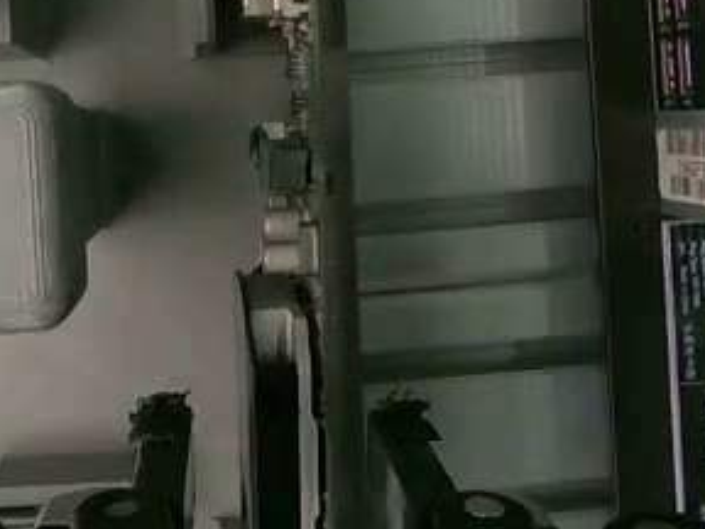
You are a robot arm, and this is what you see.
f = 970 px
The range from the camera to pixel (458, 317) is 10.4 in.
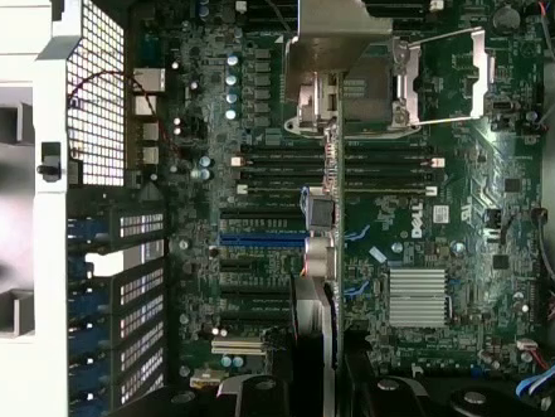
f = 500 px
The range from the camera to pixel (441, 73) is 14.6 in.
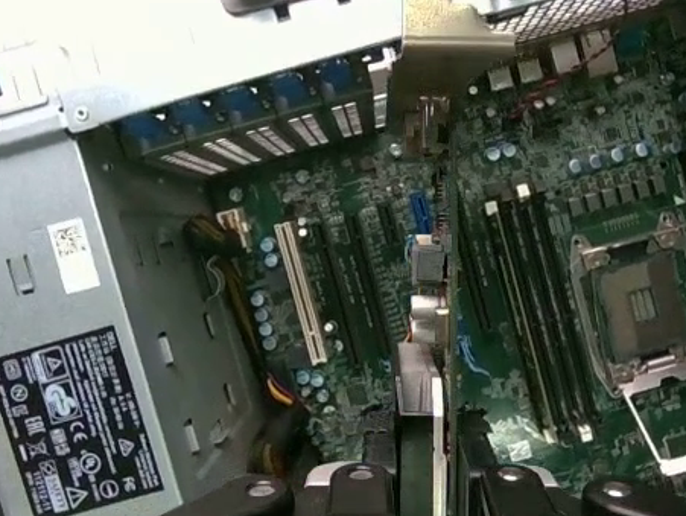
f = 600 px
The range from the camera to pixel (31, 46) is 10.1 in.
